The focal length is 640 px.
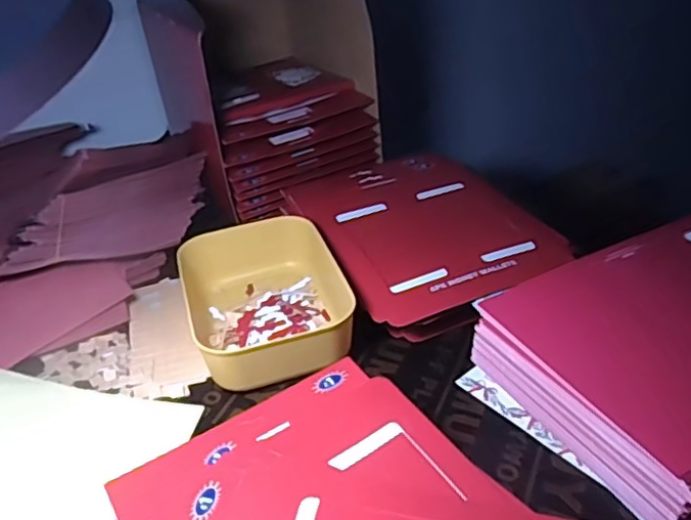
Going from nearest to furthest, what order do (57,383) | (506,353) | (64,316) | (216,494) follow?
(216,494), (506,353), (57,383), (64,316)

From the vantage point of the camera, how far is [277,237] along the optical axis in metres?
0.675

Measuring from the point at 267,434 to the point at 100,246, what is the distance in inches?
12.53

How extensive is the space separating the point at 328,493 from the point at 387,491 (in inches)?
1.46

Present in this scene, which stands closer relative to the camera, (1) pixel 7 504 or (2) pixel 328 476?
(2) pixel 328 476

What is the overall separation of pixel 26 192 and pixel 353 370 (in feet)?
1.619

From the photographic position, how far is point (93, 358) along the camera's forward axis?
23.37 inches

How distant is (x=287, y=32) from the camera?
3.026ft

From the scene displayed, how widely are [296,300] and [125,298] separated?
6.78 inches

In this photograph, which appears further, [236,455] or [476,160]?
[476,160]

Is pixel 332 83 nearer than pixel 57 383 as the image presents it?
No

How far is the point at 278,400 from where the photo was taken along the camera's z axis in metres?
0.475

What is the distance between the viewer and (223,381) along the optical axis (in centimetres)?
54.0

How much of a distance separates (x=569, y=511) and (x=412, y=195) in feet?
1.298

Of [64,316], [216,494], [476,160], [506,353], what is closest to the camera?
[216,494]

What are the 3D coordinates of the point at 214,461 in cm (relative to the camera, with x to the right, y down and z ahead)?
(-8.7, 13.4, 42.3)

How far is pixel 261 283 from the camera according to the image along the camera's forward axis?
676 mm

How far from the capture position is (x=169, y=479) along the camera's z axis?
413 mm

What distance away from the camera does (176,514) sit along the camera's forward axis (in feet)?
1.277

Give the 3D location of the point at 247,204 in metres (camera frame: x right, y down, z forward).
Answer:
(-0.117, -0.067, 0.764)

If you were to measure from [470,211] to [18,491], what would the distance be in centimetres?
49.8

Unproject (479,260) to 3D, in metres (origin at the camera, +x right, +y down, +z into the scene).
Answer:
(0.131, 0.000, 0.618)

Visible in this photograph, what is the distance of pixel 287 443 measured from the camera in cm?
43.1
